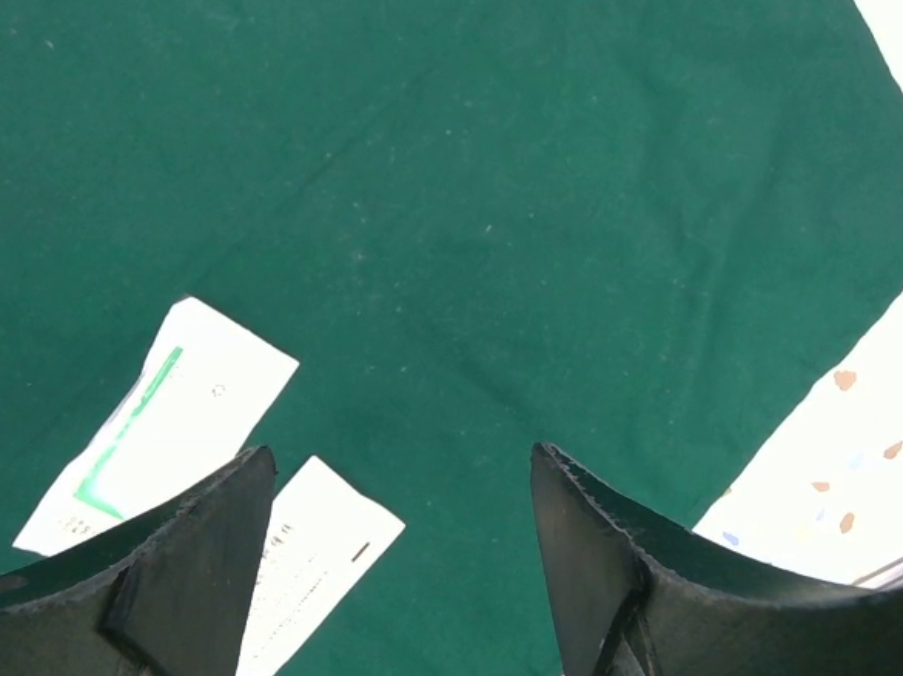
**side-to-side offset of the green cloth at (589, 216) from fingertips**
87 mm right

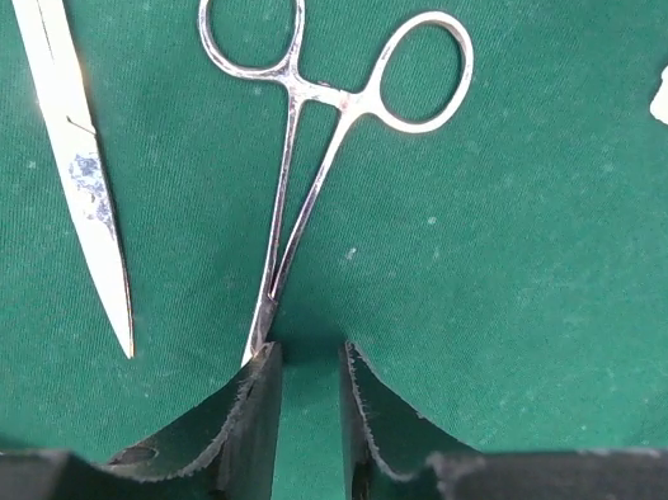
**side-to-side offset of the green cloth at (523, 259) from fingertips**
63 mm right

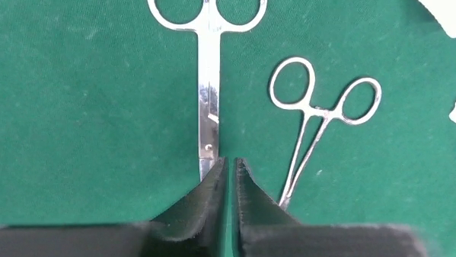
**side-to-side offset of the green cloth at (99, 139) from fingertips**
67 mm left

